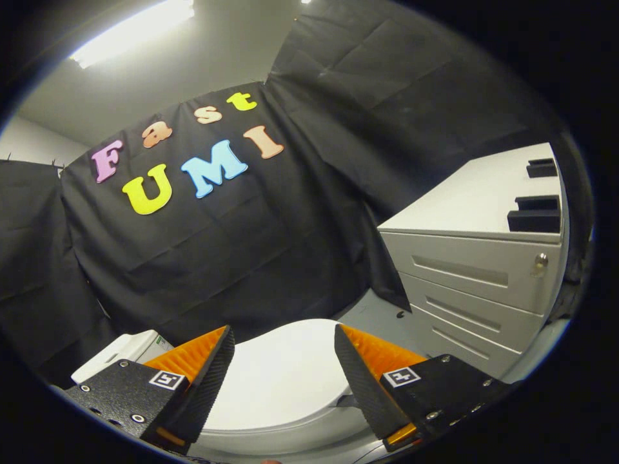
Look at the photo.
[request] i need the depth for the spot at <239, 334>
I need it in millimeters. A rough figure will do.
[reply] 926
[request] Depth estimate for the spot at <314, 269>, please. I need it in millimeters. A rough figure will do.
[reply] 1140
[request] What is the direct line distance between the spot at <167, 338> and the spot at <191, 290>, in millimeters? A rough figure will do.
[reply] 340
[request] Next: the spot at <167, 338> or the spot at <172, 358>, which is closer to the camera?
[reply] spot at <172, 358>
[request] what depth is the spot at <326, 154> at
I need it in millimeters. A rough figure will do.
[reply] 1128
